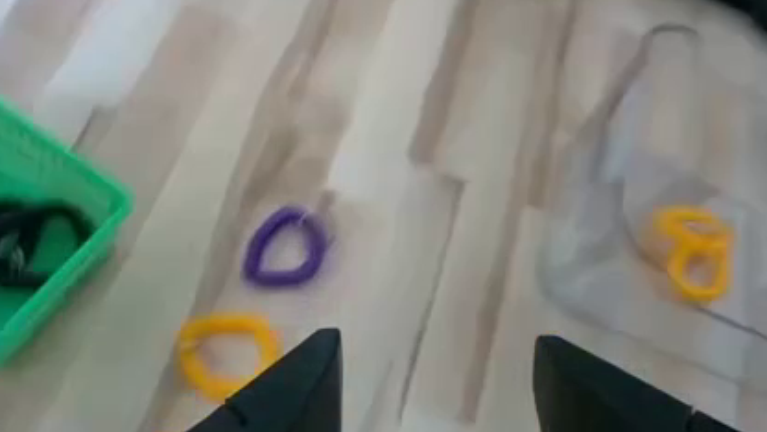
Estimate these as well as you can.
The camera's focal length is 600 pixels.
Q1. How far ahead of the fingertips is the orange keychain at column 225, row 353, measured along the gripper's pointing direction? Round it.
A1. Close to 8 inches.

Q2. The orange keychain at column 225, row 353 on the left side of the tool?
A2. Yep.

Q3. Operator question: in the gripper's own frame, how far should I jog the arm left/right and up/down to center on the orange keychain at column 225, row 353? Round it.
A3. Shift 4 inches to the left and 4 inches down.

